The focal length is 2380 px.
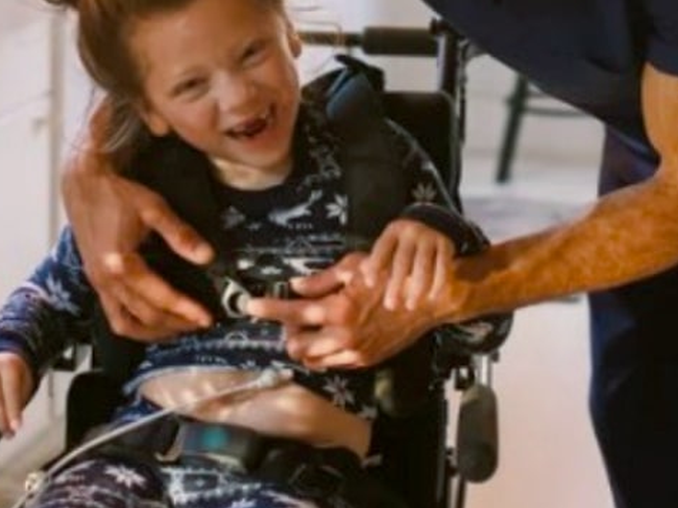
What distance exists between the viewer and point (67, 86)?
3740 millimetres

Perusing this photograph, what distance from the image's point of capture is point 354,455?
1.97 metres

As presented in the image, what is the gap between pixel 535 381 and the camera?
168 inches

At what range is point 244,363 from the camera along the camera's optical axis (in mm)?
2003

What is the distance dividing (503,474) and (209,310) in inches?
71.2

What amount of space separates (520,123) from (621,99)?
13.0 ft

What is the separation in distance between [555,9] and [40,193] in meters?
1.90

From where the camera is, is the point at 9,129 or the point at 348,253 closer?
the point at 348,253

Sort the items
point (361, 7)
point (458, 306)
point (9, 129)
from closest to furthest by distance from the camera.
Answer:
point (458, 306) → point (9, 129) → point (361, 7)

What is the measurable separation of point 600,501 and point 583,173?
2473mm

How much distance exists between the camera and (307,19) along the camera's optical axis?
2.38 m

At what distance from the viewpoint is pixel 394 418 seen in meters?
2.05

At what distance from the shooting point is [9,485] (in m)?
3.57

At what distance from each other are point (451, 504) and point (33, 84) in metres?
1.51

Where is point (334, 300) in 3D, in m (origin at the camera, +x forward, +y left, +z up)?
(1.82, 0.00, -0.04)

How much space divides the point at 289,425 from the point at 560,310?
279 centimetres

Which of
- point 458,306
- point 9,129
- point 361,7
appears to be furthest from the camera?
point 361,7

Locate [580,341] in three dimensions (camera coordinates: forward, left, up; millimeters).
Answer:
(4515, -458, -167)

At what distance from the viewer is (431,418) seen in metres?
2.07

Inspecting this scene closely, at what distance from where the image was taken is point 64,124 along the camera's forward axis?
12.3 ft

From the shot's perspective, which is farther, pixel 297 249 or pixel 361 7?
pixel 361 7

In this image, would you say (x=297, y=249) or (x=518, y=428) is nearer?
(x=297, y=249)

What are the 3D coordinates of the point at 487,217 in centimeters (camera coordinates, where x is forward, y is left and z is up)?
(541, -34, 8)
